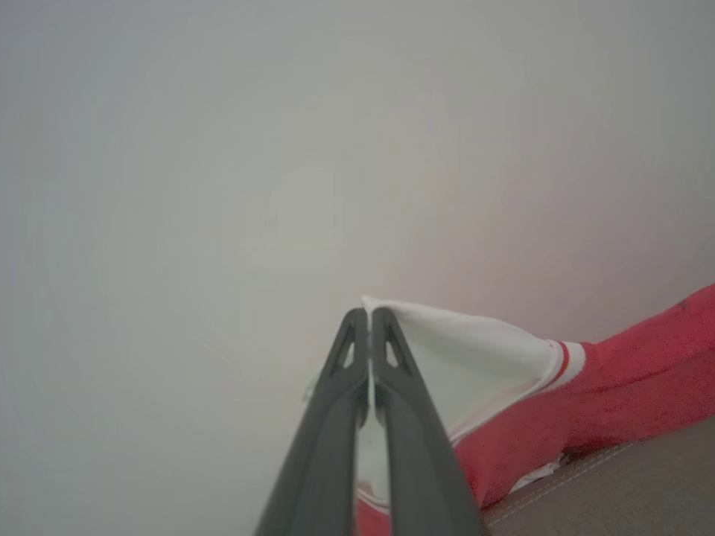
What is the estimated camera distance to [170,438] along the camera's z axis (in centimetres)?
33.2

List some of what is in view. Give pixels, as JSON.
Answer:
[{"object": "garment", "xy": [682, 357]}]

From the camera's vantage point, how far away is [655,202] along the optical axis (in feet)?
1.01

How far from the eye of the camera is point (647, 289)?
30.5 cm

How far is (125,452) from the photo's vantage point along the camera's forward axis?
0.33 m

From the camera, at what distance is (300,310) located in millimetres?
339

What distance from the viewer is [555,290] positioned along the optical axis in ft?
0.94
